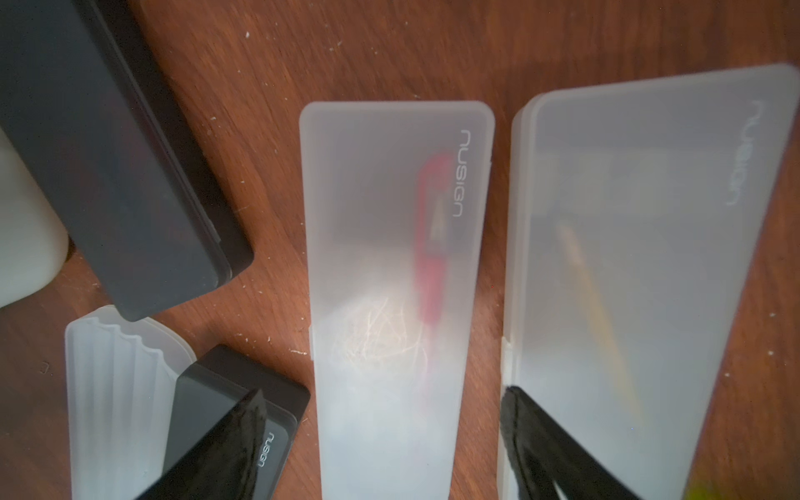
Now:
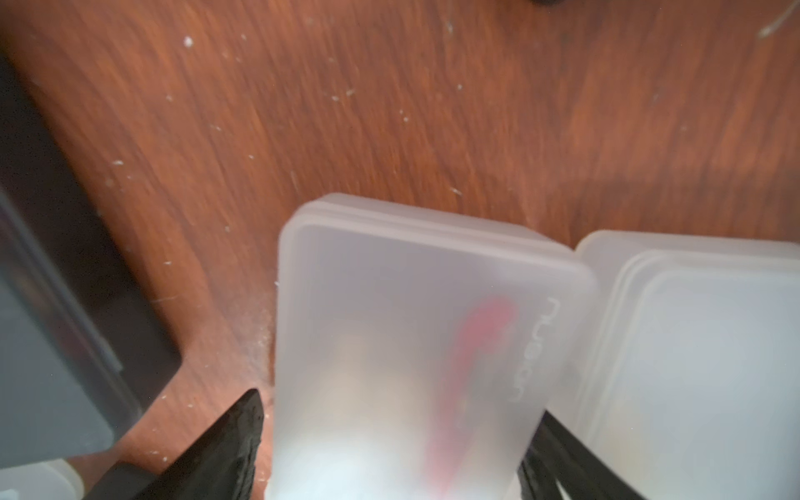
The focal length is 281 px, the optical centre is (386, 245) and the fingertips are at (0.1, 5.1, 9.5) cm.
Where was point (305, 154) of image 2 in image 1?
[317, 90]
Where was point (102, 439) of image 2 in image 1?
[212, 281]
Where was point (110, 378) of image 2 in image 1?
[214, 244]
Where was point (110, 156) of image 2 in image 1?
[209, 115]
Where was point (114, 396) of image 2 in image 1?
[216, 255]
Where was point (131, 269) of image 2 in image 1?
[222, 189]
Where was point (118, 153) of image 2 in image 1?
[213, 112]
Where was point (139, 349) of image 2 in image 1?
[228, 235]
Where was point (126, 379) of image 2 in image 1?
[222, 248]
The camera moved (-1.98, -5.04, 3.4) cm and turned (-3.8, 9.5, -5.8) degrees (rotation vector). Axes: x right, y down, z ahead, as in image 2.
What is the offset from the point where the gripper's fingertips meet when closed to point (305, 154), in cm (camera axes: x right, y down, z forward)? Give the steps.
Match in image 1: (317, 90)
Lens distortion: small, but non-square pixels can throw off triangulation
Depth by eye ≈ 7.5 cm
Right of the camera = (x − centre x) × depth / focal length = (305 − 386) × 7.5 / 281 = -2.2 cm
Down from the camera = (y − centre y) × depth / focal length = (154 − 245) × 7.5 / 281 = -2.4 cm
From the fingertips = (right, down, depth) − fingertips = (-2.2, -2.4, 7.5) − (0.1, 5.1, 9.5) = (-2.3, -7.5, -2.0) cm
Between the fingers? no
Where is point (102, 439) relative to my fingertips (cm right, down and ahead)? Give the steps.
Match in image 1: (212, 281)
Lens distortion: small
With the camera's turn undone = (212, 281) rotated by (3.8, -9.5, 5.8) degrees = (138, 243)
Parallax in y = 243 − 439 = -196 px
Pixels from centre = 243 − 245 = -2 px
Depth = (focal length × move down − pixels from centre × move ahead) / parallax = (281 × (-5.04) − (-2) × 3.4) / (-196) = (-1416.24 − (-6.8)) / (-196) = -1409.44 / (-196) = 7.2 cm
Right of the camera ≈ -7.3 cm
Down from the camera ≈ 4.7 cm
From the fingertips = (right, down, depth) − fingertips = (-7.3, 4.7, 7.2) − (0.1, 5.1, 9.5) = (-7.4, -0.4, -2.3) cm
Between the fingers? no
